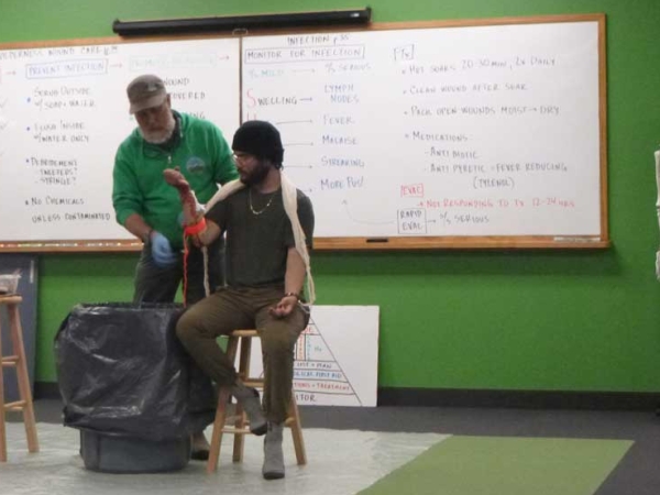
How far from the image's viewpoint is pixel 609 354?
6190mm

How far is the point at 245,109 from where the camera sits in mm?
6535

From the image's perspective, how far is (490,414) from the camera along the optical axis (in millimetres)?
6076

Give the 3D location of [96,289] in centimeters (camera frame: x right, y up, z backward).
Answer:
(-126, -23, -680)

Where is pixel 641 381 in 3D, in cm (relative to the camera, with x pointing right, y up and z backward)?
(150, -65, -615)

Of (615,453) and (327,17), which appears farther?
(327,17)

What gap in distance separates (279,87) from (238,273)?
7.17 feet

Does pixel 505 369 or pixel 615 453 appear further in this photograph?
pixel 505 369

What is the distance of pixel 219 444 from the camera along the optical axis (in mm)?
4387

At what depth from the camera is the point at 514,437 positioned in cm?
530

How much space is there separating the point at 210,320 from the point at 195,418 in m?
0.35

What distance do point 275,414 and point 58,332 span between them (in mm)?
840

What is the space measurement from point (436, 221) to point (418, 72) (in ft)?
2.48

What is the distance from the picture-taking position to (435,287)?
6396mm

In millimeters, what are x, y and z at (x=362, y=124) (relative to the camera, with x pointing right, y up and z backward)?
(164, 619, -6403)

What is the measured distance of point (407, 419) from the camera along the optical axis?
19.4 ft

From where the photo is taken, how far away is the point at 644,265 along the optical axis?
6.15 m

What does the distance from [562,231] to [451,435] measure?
1336 millimetres

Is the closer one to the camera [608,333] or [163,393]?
[163,393]

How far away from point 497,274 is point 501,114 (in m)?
0.79

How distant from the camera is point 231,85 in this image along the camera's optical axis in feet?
21.5
